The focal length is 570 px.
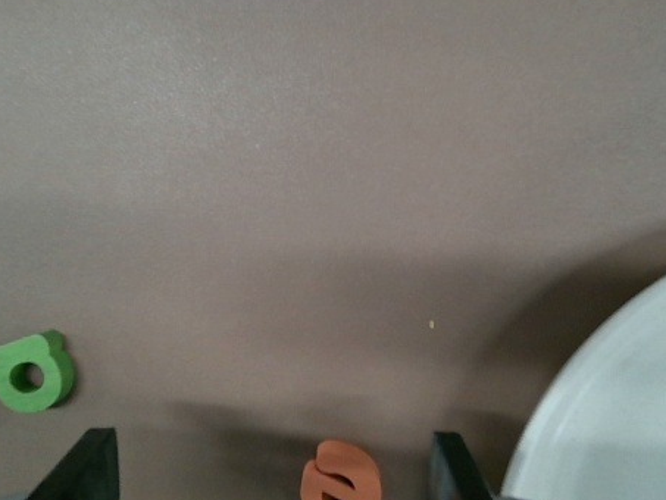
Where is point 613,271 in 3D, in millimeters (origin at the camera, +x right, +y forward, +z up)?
(85, 173, -6)

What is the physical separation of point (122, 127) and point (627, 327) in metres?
0.16

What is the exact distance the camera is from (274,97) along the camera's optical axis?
0.17 m

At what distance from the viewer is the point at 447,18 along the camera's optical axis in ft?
0.55

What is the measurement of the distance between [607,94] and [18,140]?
18.3cm

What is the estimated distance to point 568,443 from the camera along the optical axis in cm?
17.1

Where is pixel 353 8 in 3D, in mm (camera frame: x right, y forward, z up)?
(6, 169, 73)

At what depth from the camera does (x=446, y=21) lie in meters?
0.17

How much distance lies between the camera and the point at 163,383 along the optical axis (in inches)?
7.29

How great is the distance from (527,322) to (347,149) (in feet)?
0.25

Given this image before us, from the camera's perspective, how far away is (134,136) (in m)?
0.18

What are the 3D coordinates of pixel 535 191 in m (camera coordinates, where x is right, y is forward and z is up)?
(0.061, 0.172, 0.018)

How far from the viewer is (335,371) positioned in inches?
7.15

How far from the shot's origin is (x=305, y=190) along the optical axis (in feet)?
0.58

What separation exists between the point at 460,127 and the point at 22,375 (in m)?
0.16

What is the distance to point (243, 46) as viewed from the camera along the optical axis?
0.17 metres

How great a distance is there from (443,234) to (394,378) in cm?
4.8

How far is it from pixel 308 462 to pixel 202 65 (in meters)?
0.13
